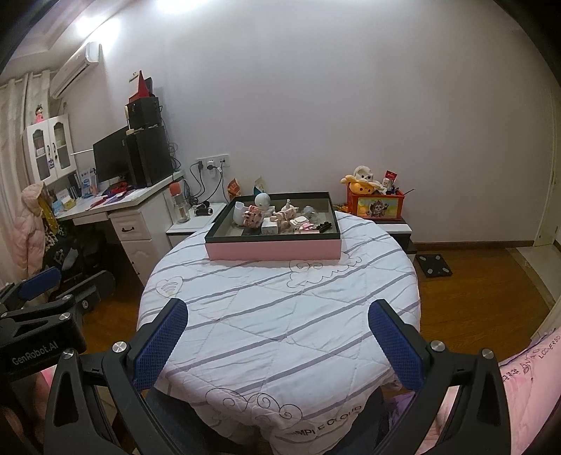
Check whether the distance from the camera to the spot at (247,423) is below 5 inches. no
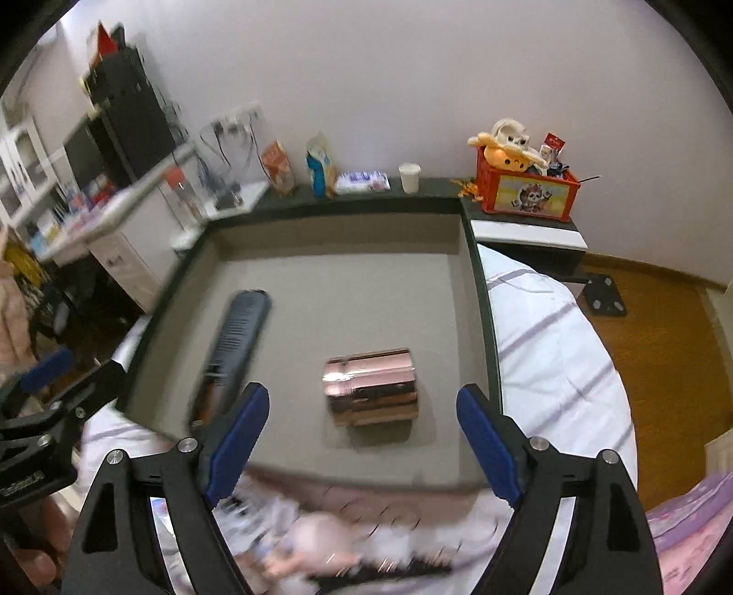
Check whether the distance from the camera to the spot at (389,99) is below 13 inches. no
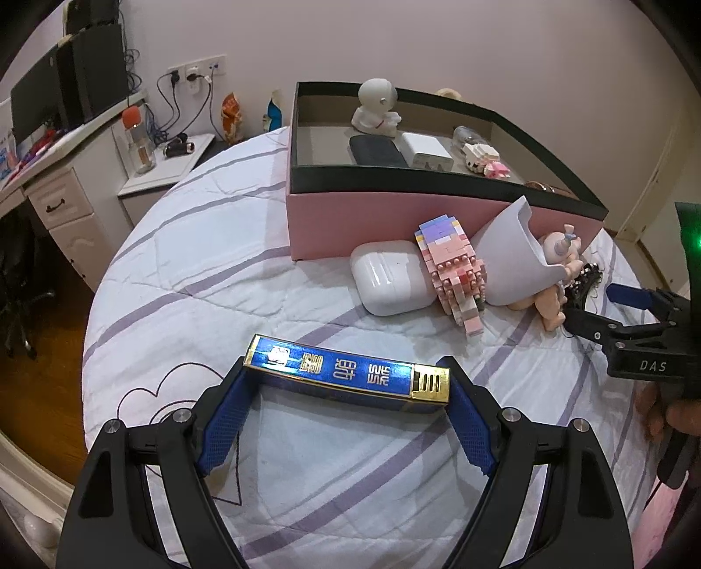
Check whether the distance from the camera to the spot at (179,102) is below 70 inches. yes
